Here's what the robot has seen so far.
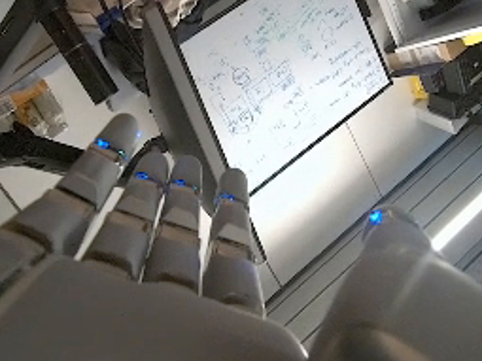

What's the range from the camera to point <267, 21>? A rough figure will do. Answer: 7 feet.
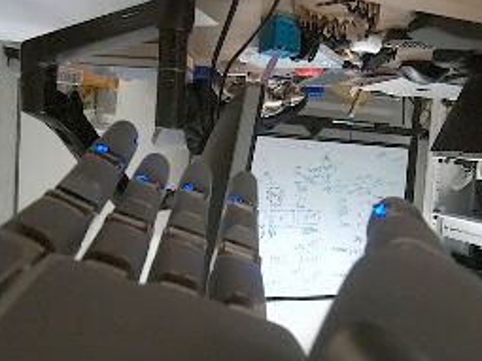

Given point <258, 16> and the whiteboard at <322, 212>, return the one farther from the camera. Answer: The whiteboard at <322, 212>.
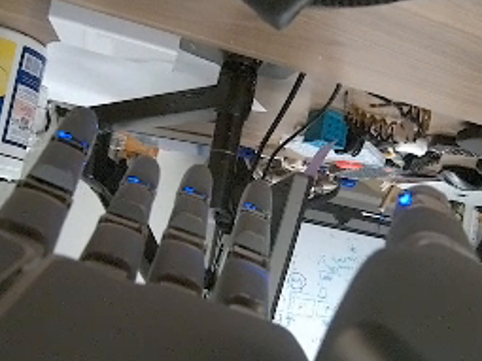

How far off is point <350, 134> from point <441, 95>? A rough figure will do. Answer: 1 foot.
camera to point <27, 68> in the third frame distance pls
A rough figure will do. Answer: 2 feet.
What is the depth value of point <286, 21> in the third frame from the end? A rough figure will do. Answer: 7 feet.
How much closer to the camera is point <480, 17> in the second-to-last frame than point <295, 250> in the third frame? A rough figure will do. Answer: 5 feet.
